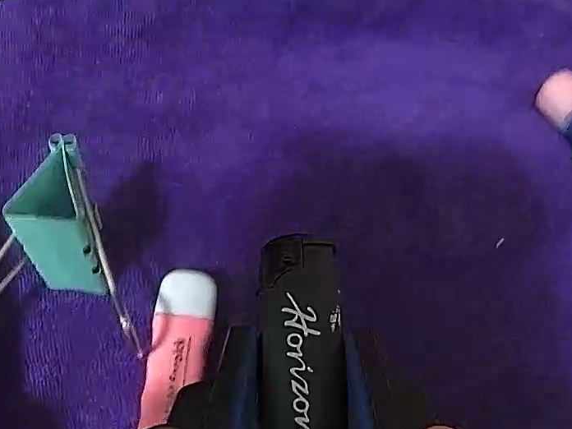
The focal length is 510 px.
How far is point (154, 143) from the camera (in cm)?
17.1
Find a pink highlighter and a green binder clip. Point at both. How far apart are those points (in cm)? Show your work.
Pink highlighter: at (186, 297), depth ≈ 13.1 cm
Green binder clip: at (53, 219), depth ≈ 10.9 cm
Gap in the image plane ≈ 3.5 cm
Depth gap = 13.1 − 10.9 = 2.2 cm
Distance = √(gap in the image plane² + depth gap²) = √(3.5² + 2.2²) = 4.1 cm
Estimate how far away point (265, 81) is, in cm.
19.4
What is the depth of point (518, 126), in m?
0.210
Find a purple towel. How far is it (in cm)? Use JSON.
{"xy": [236, 113], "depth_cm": 18.4}
